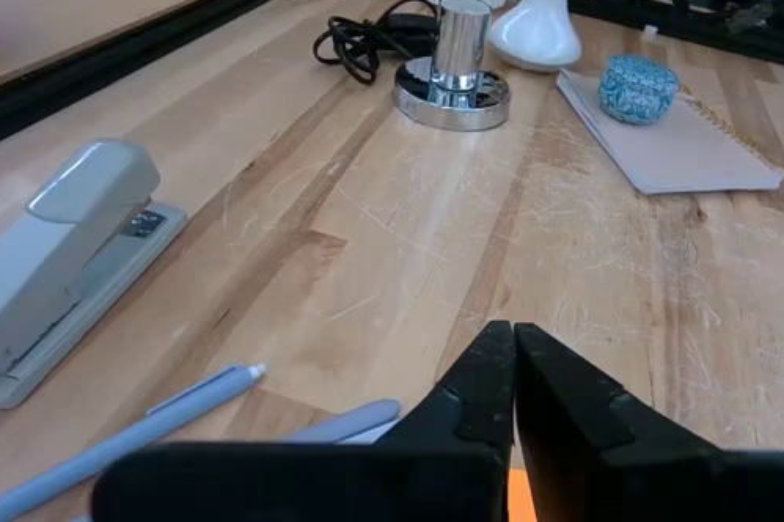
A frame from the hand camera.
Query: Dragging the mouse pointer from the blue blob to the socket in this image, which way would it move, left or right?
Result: left
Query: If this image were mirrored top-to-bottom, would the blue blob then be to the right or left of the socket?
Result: right
